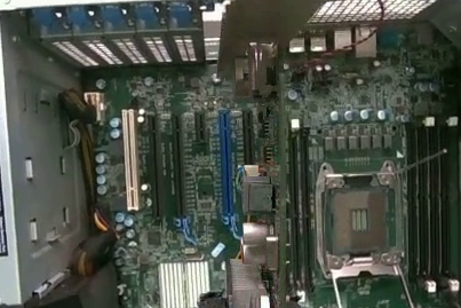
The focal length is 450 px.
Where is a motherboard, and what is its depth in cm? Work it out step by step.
Pixel: (191, 145)
Edge pixels: (100, 204), (456, 192)
Size in the image = √((456 − 100)² + (204 − 192)²) = 356 px
Physical size ≈ 31.5 cm
Depth = focal length × physical size ÷ size in the image = 450 × 31.5 ÷ 356 = 39.8 cm
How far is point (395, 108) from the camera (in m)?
0.395
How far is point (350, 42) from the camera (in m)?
0.363
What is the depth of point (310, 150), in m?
0.396
